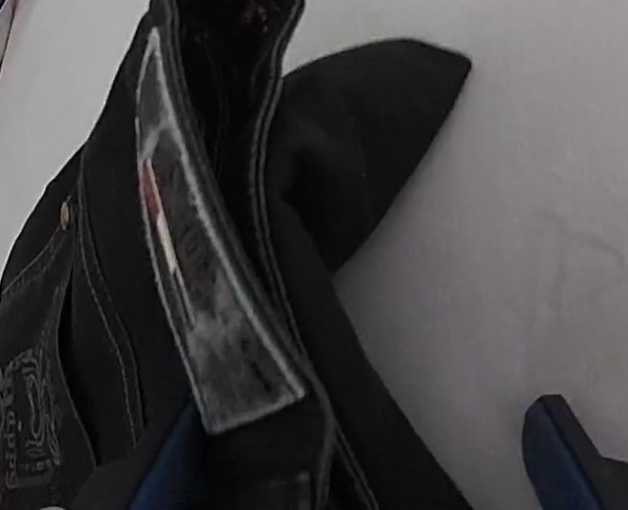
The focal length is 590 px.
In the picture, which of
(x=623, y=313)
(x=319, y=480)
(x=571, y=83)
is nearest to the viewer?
(x=319, y=480)

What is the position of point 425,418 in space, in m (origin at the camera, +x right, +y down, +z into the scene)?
(0.026, 0.039, 0.133)

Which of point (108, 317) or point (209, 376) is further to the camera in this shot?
point (108, 317)

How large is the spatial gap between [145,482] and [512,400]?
7.9 centimetres

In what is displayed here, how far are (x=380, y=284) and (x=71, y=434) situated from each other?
0.112m

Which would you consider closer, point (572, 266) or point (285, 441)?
point (285, 441)

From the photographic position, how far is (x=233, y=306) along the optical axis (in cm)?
9.5

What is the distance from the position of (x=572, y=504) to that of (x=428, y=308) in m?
0.068

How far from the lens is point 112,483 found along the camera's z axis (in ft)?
0.267

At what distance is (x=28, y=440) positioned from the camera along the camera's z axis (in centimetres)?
20.2

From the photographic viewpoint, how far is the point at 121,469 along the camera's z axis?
0.085m

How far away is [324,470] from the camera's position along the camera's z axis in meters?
0.088

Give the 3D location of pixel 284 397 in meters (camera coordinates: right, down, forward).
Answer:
(-0.005, 0.023, 0.092)

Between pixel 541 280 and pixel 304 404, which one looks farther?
pixel 541 280

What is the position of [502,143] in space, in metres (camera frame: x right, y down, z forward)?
(0.048, -0.029, 0.142)

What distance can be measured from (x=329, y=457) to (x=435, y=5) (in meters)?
0.145

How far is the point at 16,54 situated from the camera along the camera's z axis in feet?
2.055

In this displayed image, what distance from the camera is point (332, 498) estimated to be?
3.55 inches

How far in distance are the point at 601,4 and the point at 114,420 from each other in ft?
0.583

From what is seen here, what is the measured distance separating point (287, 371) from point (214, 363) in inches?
0.61

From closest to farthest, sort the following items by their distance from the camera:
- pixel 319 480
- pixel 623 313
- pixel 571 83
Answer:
pixel 319 480
pixel 623 313
pixel 571 83

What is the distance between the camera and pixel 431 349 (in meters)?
0.138

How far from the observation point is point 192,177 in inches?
3.87
